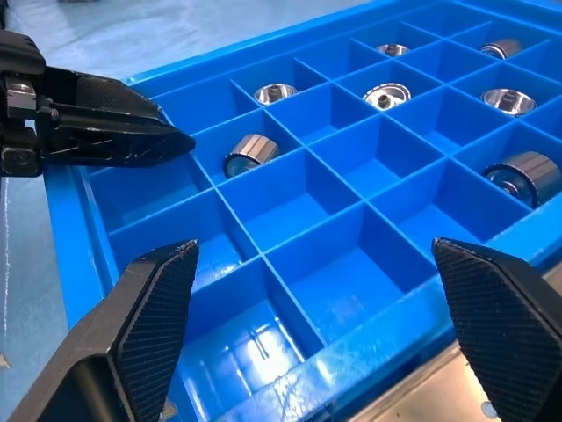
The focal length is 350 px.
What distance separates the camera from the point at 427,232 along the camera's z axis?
7.37 inches

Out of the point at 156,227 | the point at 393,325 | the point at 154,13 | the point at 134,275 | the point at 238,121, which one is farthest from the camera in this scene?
the point at 154,13

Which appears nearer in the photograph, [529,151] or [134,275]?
[134,275]

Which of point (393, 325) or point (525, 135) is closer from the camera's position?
point (393, 325)

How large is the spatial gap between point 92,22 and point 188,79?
375 millimetres

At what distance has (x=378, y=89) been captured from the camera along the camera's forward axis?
236 mm

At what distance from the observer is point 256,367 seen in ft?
0.502

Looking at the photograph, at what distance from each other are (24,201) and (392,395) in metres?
0.263

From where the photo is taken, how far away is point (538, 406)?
6.2 cm

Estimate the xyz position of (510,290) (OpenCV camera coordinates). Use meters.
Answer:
(0.047, 0.016, 0.069)

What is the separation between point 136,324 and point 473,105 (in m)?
0.220

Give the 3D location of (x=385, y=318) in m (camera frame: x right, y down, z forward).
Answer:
(0.033, 0.033, 0.104)

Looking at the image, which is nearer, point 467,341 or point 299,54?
point 467,341

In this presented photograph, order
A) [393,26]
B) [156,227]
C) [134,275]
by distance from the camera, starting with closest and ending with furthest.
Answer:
[134,275] < [156,227] < [393,26]

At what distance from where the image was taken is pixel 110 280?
12.7 centimetres

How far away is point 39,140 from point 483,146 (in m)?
0.214

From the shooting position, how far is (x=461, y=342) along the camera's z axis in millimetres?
87

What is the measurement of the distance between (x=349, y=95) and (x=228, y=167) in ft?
0.297

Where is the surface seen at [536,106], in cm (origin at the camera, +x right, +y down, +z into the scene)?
(16.3, -6.4, 21.6)

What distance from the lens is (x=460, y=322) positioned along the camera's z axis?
3.46 inches

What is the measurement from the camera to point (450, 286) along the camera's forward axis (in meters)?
0.092

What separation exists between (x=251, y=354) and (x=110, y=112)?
0.415ft

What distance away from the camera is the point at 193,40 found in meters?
0.423
